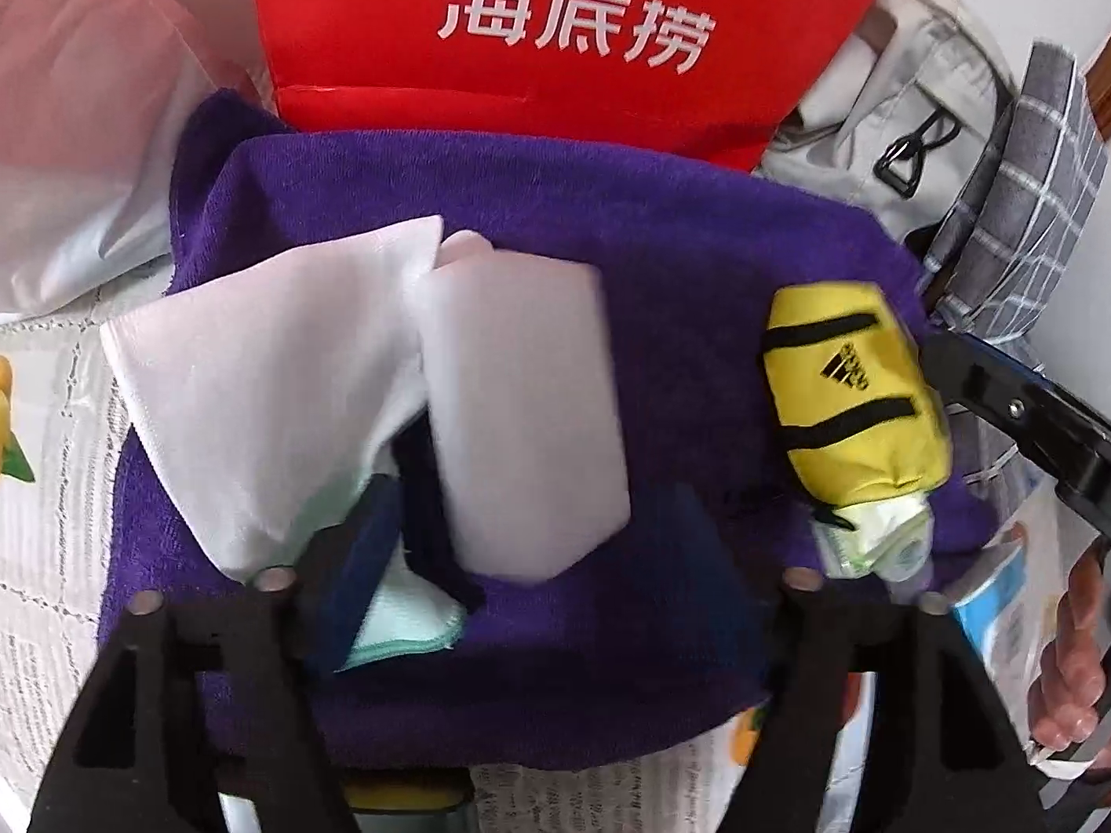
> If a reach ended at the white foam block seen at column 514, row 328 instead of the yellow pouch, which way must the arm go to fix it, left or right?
right
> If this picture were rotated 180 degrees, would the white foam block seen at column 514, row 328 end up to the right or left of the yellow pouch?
right
